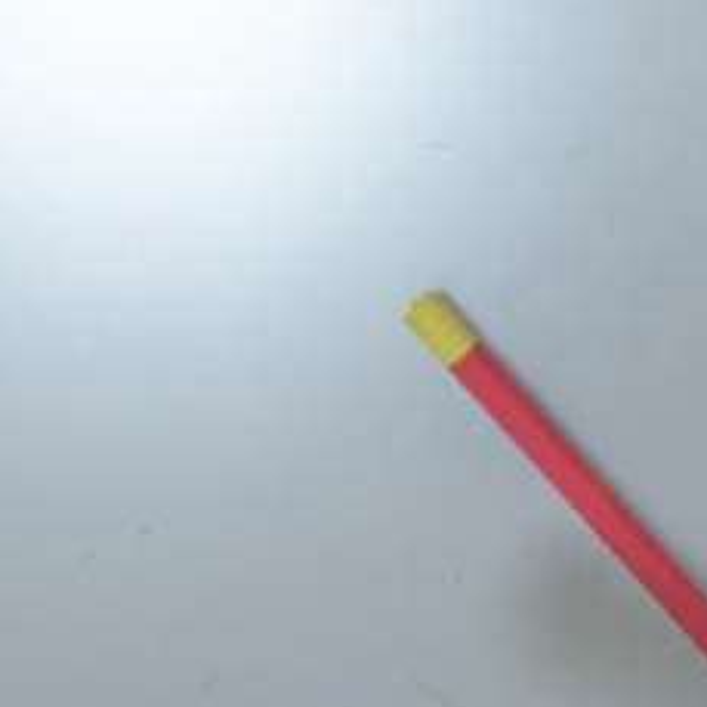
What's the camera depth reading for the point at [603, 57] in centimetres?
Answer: 23.5 cm
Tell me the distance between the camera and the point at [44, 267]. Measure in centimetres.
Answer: 25.8 cm
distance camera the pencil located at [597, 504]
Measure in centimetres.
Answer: 24.8 cm
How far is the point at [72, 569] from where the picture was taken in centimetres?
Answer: 27.3 cm
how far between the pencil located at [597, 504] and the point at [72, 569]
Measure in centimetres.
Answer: 10.9 cm
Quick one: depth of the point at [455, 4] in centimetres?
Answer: 23.7 cm
